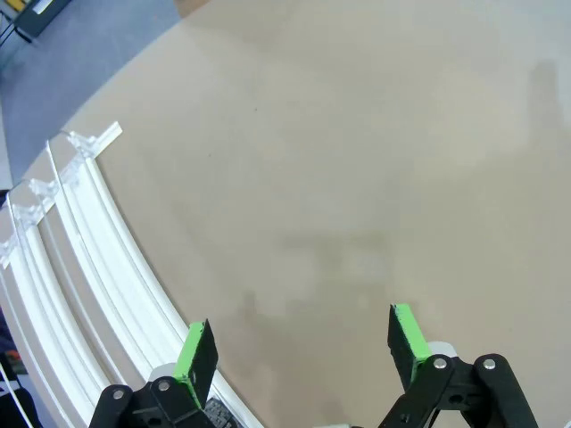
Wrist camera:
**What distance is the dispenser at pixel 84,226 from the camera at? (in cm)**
Approximately 27.6 cm

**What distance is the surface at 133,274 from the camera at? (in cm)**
Approximately 26.2 cm

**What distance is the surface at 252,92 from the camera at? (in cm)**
Approximately 27.1 cm

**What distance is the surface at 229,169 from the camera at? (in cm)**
Approximately 26.4 cm

